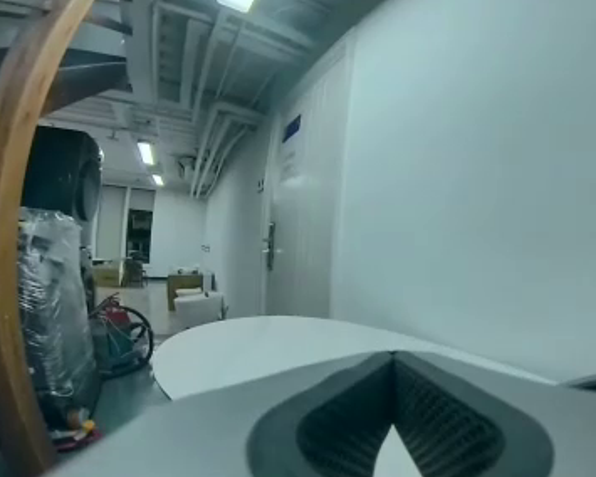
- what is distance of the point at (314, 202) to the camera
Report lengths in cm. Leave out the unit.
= 124.1
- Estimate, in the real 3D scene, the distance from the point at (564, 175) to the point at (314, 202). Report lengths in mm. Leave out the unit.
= 1034
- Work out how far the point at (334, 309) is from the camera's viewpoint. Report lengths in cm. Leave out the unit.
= 103.3
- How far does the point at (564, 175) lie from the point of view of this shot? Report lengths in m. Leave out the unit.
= 0.296
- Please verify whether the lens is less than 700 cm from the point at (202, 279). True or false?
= true
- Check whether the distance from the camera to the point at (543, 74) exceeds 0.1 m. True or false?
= true
